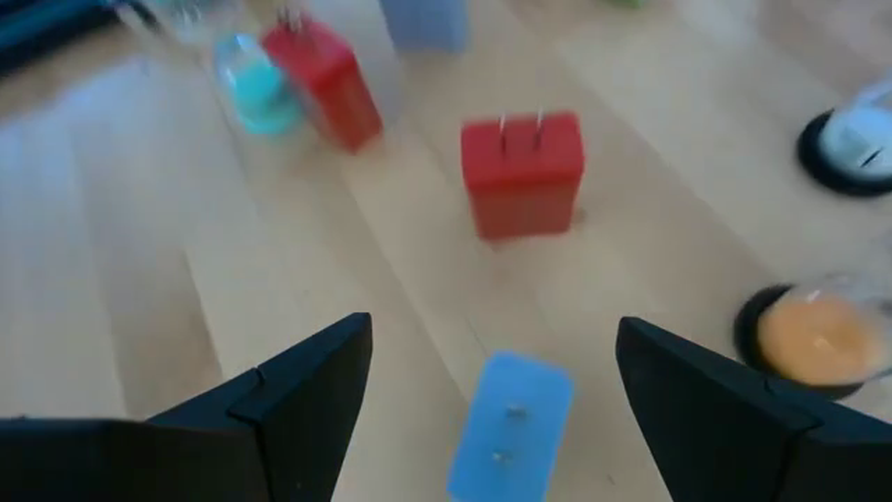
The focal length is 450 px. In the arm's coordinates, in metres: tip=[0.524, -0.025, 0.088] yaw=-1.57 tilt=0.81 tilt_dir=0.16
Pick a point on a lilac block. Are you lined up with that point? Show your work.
Lilac block: pixel (509, 427)
Going straight down, the gripper lands at: (501, 365)
Error right in the picture ≈ 0.001 m
Error up in the picture ≈ -0.018 m
Picture right, in the arm's axes = (cos(yaw), sin(yaw)) = (cos(-1.57), sin(-1.57)) = (0.001, -1.000)
Picture up, in the arm's axes = (-sin(yaw), cos(yaw)) = (1.000, 0.001)
Move = error right × picture right + error up × picture up = 0.001 × (0.001, -1.000) + (-0.018) × (1.000, 0.001) = (-0.018, -0.001) m
Target = tip + move = (0.524, -0.025) + (-0.018, -0.001) = (0.506, -0.026) m
Length of the move = √((-0.018)² + (-0.001)²) = 0.018 m
Lined up (within 0.02 m)? 0.018 < 0.02, so yes
